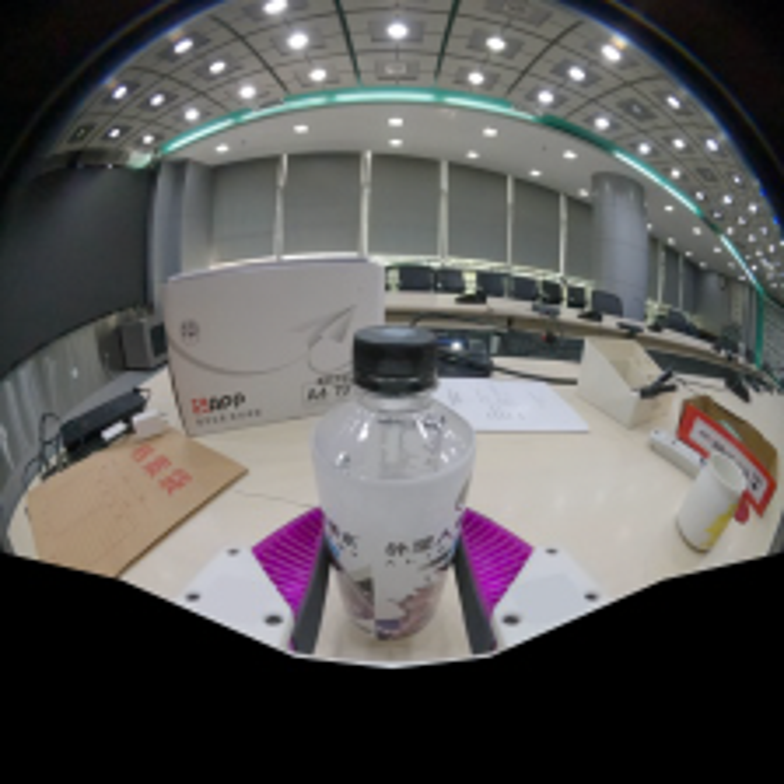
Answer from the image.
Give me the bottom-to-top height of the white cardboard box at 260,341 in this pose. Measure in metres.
0.217

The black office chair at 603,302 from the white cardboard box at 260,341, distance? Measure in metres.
3.808

